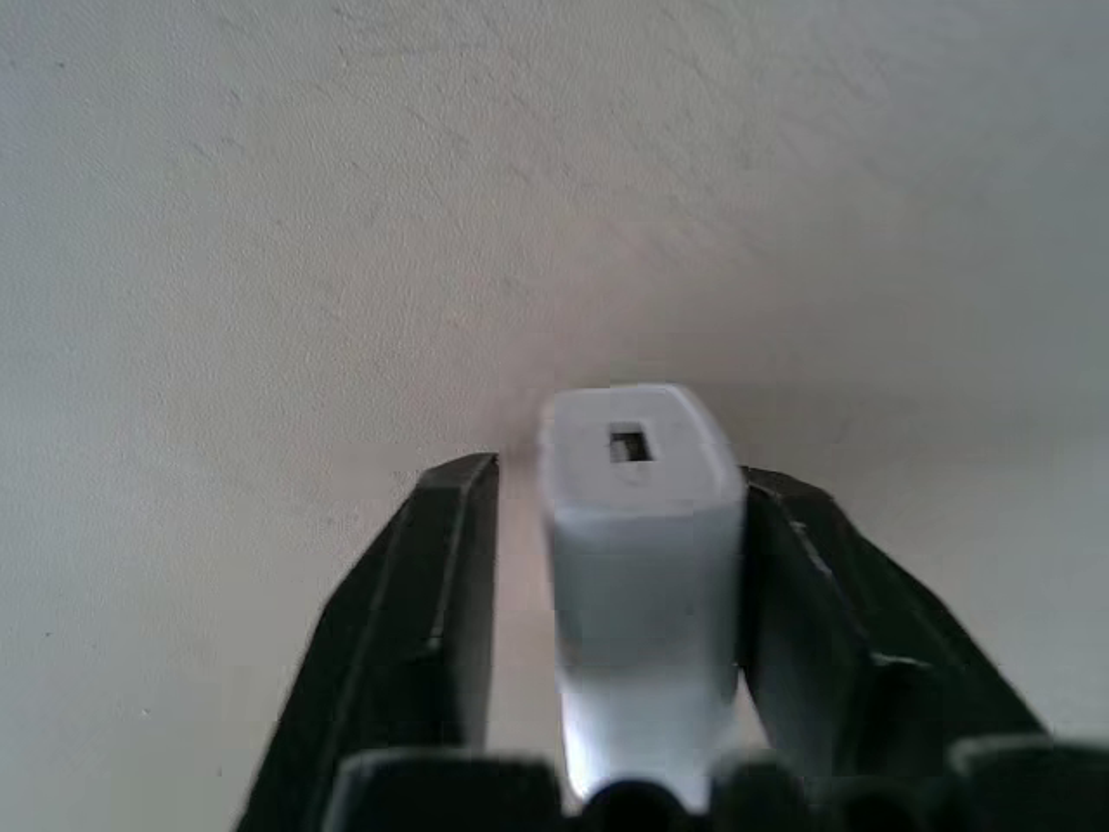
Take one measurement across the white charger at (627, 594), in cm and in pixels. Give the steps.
True span ~ 2.1 cm
Endpoints: (551, 594), (737, 594)
Span in pixels = 737 - 551 = 186 px
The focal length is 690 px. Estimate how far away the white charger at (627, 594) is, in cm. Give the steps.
Distance = focal length * true span / span in pixels = 690 * 2.1 / 186 = 7.8 cm
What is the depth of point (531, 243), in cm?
9.8
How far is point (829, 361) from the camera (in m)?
0.102
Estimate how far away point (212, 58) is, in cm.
9.0
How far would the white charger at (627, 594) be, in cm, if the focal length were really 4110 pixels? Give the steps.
Distance = focal length * true span / span in pixels = 4110 * 2.1 / 186 = 46.4 cm
